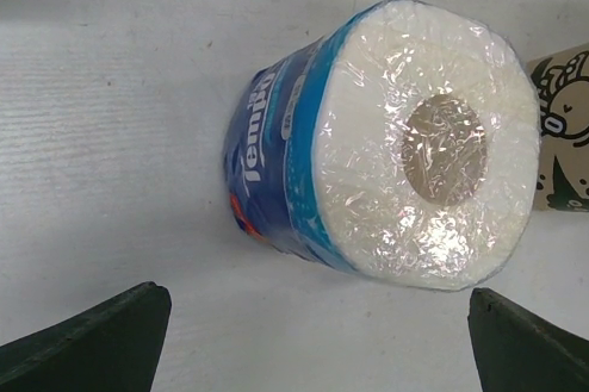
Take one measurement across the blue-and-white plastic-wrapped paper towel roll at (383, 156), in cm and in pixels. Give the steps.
True size ≈ 9.7 cm
Edges: (349, 271), (428, 6)
Apparent size = sqrt((428 - 349)^2 + (271 - 6)^2) = 277 px
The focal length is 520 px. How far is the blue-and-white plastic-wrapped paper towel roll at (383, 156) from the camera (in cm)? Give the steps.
Distance from the camera = focal length * true size / apparent size = 520 * 9.7 / 277 = 18.2 cm
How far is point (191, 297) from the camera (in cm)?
26.1
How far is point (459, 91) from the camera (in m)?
0.188
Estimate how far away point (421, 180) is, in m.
0.183
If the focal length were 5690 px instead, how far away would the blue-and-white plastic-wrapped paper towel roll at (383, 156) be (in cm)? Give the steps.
Distance from the camera = focal length * true size / apparent size = 5690 * 9.7 / 277 = 199.3 cm
